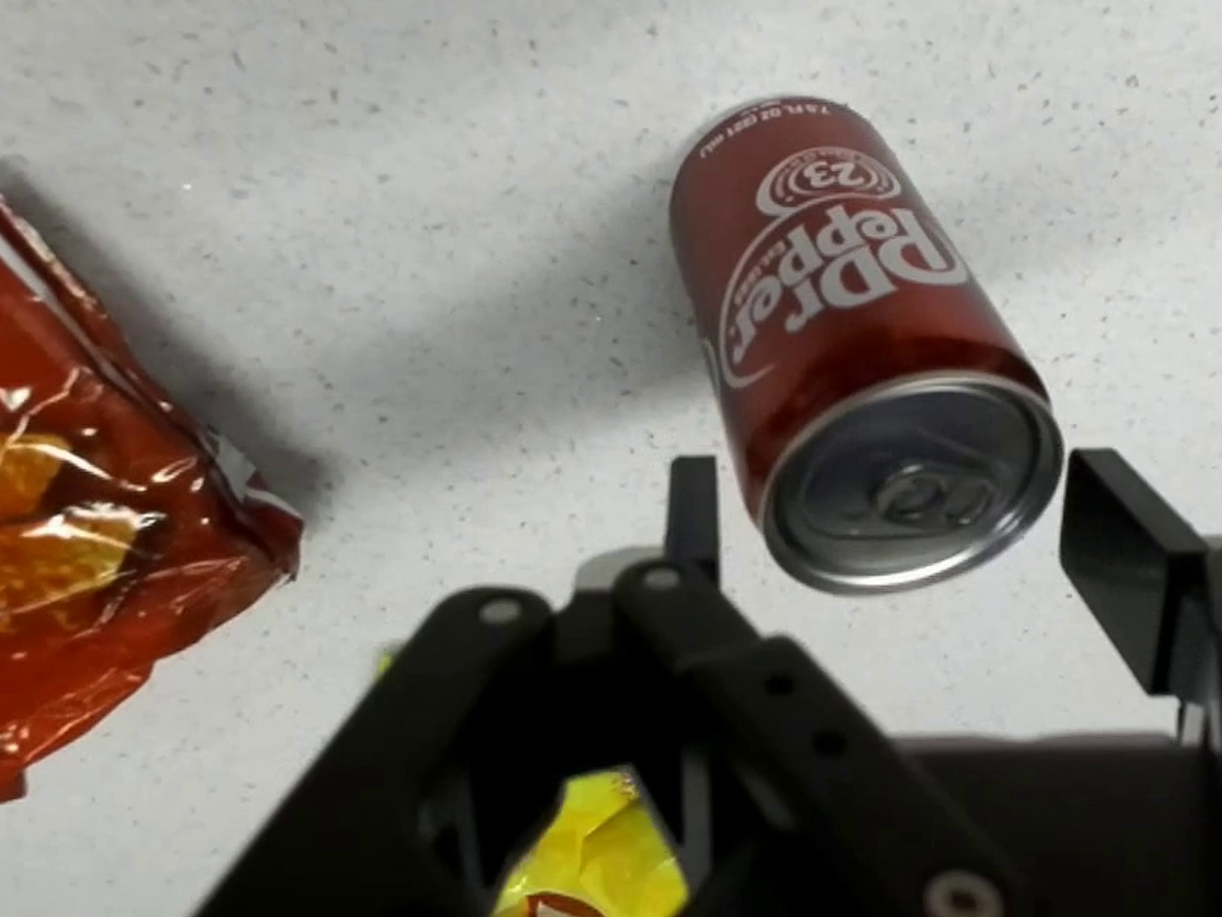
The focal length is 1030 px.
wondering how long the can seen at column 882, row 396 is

About 11.0 cm.

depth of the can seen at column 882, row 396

About 16.7 cm.

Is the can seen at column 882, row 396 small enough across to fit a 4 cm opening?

No.

